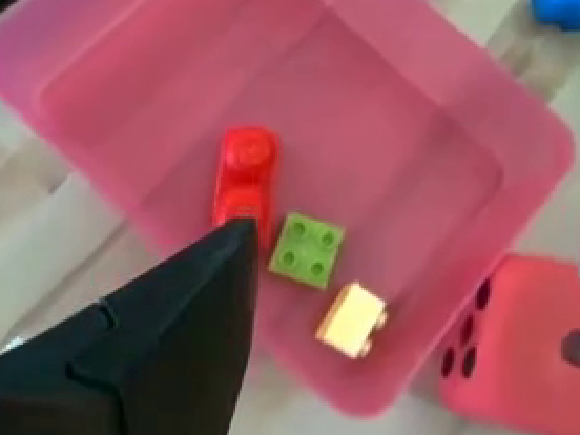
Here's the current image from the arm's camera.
Input: Which vertical direction in the frame gets the green brick at (x=307, y=246) over to the red brick at (x=246, y=169)?
Output: up
Input: Horizontal position check: is the yellow brick at (x=354, y=318) right or left of the red brick at (x=246, y=169) in the image?
Output: right
Input: Which vertical direction in the frame gets the yellow brick at (x=354, y=318) over to the red brick at (x=246, y=169)?
Output: up
Input: With the gripper fingers opening to 1 centimetre, is the green brick at (x=307, y=246) narrow enough to fit between them?
Output: No
